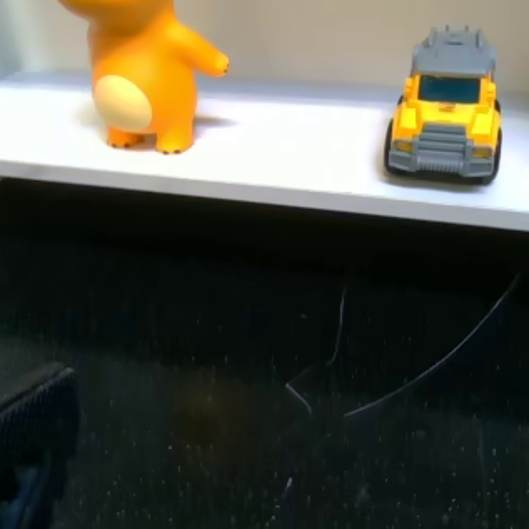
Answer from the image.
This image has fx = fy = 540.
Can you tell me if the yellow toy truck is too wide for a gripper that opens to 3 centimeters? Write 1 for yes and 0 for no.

1

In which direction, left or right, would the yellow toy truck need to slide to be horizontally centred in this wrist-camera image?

left

